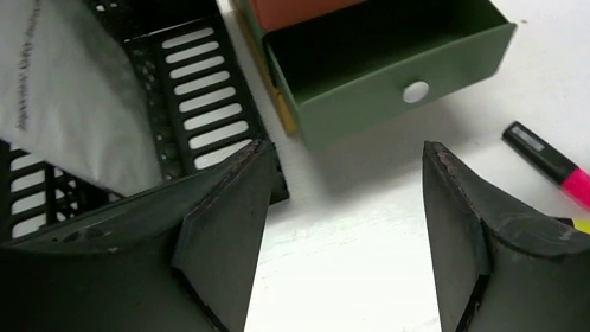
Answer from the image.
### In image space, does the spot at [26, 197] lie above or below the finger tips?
below

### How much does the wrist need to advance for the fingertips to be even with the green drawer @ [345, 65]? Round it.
~8 inches

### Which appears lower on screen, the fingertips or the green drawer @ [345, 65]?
the fingertips

